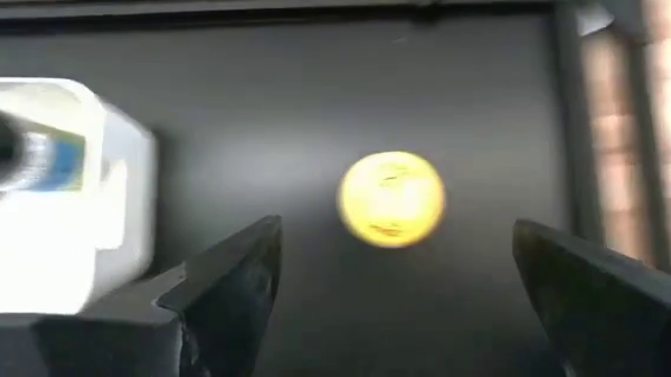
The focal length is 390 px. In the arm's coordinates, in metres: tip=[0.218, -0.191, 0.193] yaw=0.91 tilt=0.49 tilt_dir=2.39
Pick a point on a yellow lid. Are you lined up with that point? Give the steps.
Yellow lid: at (391, 196)
Going straight down, the gripper lands at: (376, 225)
Error right in the image ≈ 0.008 m
Error up in the image ≈ 0.015 m
Image right, in the arm's axes = (cos(yaw), sin(yaw)) = (cos(0.91), sin(0.91)) = (0.614, 0.790)
Image up, in the arm's axes = (-sin(yaw), cos(yaw)) = (-0.790, 0.614)
Move = error right * image right + error up * image up = 0.008 * (0.614, 0.790) + 0.015 * (-0.790, 0.614) = (-0.007, 0.016) m
New position = tip + move = (0.218, -0.191) + (-0.007, 0.016) = (0.211, -0.175) m
Length of the move = sqrt((-0.007)^2 + 0.016^2) = 0.017 m
Lined up (within 0.02 m)? 0.017 < 0.02, so yes
